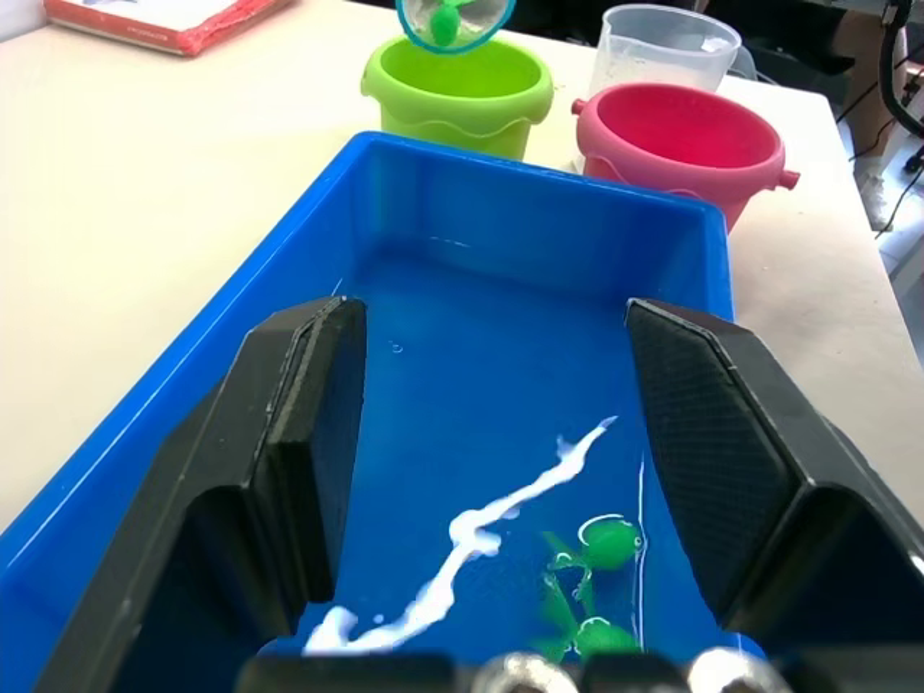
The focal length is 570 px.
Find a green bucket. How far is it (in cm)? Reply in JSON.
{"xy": [477, 100], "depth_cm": 32.1}
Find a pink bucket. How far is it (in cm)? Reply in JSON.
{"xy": [653, 123], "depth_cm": 37.0}
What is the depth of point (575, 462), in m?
0.234
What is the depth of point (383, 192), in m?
0.307
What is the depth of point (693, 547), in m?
0.073
